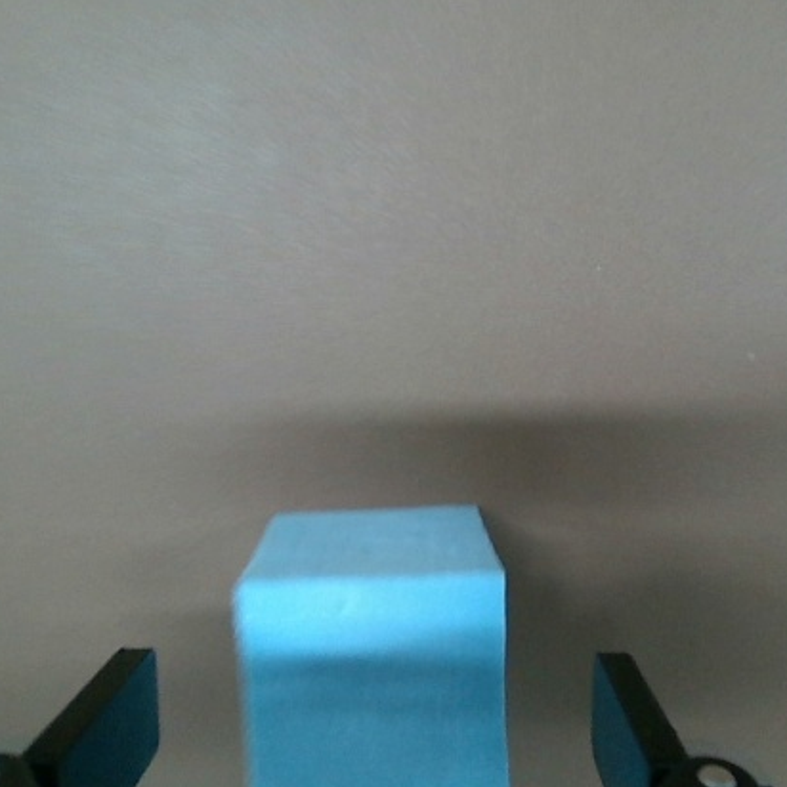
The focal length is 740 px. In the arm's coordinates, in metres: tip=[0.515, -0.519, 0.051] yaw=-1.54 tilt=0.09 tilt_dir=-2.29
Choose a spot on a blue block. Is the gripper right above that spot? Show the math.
Blue block: pixel (373, 673)
Spot straight below the gripper: (377, 666)
Error right in the image ≈ -0.001 m
Error up in the image ≈ 0.007 m
Image right, in the arm's axes = (cos(yaw), sin(yaw)) = (cos(-1.54), sin(-1.54)) = (0.031, -1.000)
Image up, in the arm's axes = (-sin(yaw), cos(yaw)) = (1.000, 0.031)
Move = error right * image right + error up * image up = -0.001 * (0.031, -1.000) + 0.007 * (1.000, 0.031) = (0.007, 0.001) m
Target = tip + move = (0.515, -0.519) + (0.007, 0.001) = (0.522, -0.518) m
Length of the move = sqrt(0.007^2 + 0.001^2) = 0.007 m
Lined up (within 0.02 m)? 0.007 < 0.02, so yes
